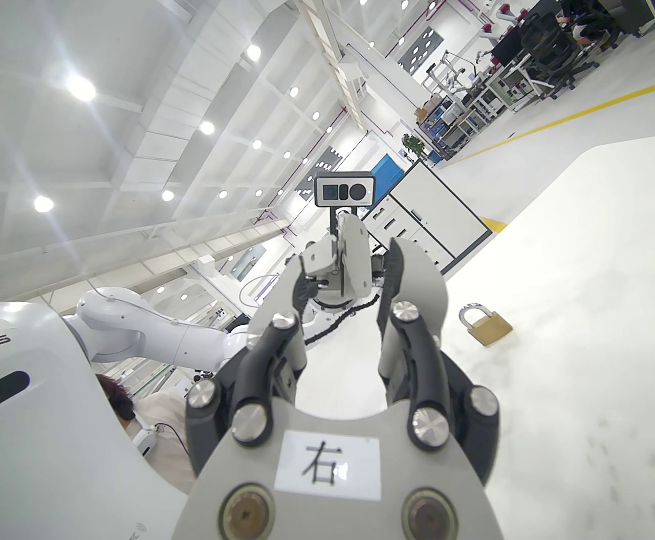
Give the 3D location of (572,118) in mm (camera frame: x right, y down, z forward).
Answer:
(2459, -1421, 2328)

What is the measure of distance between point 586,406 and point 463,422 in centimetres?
21.8

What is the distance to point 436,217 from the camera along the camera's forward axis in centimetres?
216.9

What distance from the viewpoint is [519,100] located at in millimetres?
4087

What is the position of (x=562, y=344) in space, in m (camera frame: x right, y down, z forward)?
(0.231, 0.088, 0.233)

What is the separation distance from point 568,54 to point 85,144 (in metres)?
6.08

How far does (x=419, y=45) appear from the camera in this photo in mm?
5357

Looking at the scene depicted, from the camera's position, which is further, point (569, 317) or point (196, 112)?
point (196, 112)

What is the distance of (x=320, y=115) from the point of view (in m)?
5.84

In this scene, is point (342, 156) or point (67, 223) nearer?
point (67, 223)

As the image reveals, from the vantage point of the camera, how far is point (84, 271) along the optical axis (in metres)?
3.53

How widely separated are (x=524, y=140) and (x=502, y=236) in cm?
374.7

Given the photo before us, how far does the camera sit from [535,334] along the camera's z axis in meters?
0.27

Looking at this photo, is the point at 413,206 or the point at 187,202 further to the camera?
the point at 187,202

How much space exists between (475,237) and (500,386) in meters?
2.21

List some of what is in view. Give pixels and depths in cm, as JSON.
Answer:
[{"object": "lock", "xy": [486, 326], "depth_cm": 31.1}]

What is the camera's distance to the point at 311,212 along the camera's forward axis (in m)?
5.47

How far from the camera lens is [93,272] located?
368.2 cm
